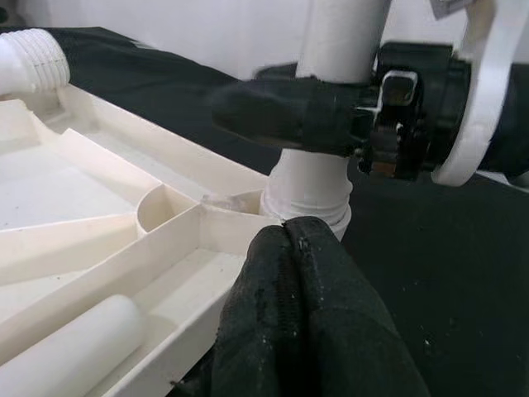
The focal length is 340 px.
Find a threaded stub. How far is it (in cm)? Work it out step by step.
Position in the image: (33, 58)
Opposite edges: (32, 29), (35, 92)
Size in the image = sqrt((35 - 32)^2 + (92 - 29)^2) = 63 px
Real size ≈ 5.6 cm
Distance = focal length * real size / size in the image = 340 * 5.6 / 63 = 30.2 cm
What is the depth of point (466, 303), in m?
0.205
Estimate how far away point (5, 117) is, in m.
0.263
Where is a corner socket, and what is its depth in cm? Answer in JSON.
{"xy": [307, 194], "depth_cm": 17.9}
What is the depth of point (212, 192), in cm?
24.5
